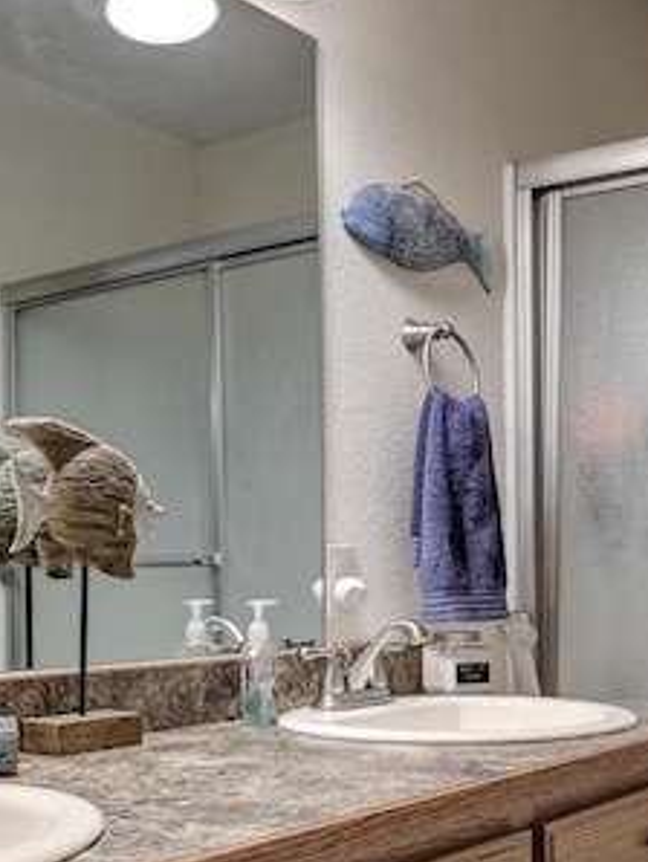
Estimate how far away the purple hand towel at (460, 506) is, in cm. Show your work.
Endpoints: (440, 387), (466, 624)
Physical span ~ 37.8 cm
Apparent span = sqrt((466 - 440)**2 + (624 - 387)**2) = 238 px
Focal length ~ 1270 px
Depth = focal length * physical span / apparent span = 1270 * 37.8 / 238 = 201.7 cm
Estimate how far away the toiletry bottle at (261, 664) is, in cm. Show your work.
Endpoints: (259, 600), (259, 729)
Physical span ~ 16.6 cm
Apparent span = 729 - 600 = 129 px
Depth = focal length * physical span / apparent span = 1270 * 16.6 / 129 = 163.4 cm
